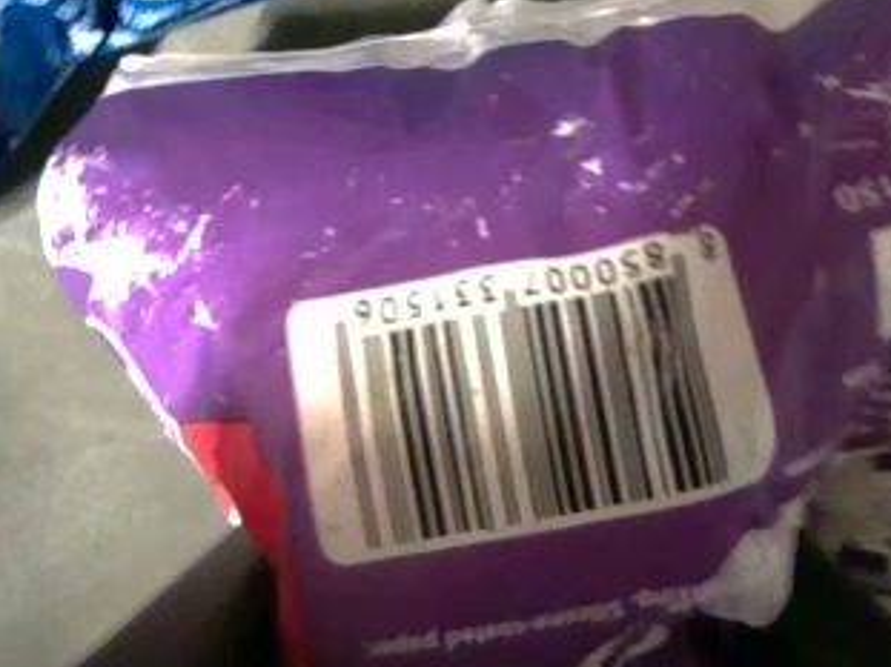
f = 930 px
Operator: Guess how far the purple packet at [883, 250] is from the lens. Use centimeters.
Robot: 6.9
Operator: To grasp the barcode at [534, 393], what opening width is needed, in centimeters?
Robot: 1.8
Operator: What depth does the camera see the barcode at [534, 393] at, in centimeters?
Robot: 6.4
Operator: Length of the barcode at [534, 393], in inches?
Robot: 1.2
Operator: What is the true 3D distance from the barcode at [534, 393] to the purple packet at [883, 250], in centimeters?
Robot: 2.8
